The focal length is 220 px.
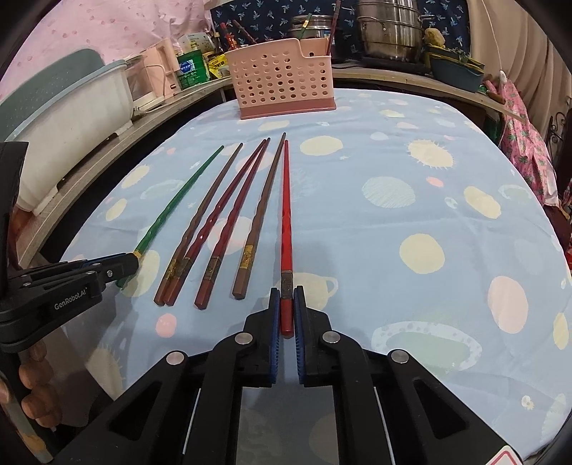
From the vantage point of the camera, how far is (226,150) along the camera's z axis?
29.0 centimetres

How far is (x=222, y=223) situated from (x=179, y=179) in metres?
0.13

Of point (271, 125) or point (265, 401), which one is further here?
point (271, 125)

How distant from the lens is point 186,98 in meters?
0.44

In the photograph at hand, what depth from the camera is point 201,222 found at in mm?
194

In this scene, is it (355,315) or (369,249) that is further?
(369,249)

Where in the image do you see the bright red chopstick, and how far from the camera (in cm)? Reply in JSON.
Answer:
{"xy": [286, 214], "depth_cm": 17.7}

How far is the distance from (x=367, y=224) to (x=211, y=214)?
0.444ft

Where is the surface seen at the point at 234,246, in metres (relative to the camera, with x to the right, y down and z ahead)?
(-0.041, 0.005, 0.169)

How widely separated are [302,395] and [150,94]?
818mm

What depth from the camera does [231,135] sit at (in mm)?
328

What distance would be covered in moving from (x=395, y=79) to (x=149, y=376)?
77.2 centimetres

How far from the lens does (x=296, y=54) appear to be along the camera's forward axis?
274mm

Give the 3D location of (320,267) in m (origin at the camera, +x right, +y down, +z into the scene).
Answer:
(0.022, 0.018, 0.144)

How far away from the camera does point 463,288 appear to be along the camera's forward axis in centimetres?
11.1

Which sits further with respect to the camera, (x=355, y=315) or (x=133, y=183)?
(x=133, y=183)

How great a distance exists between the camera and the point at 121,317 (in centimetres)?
13.8

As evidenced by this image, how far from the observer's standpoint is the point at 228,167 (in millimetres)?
252
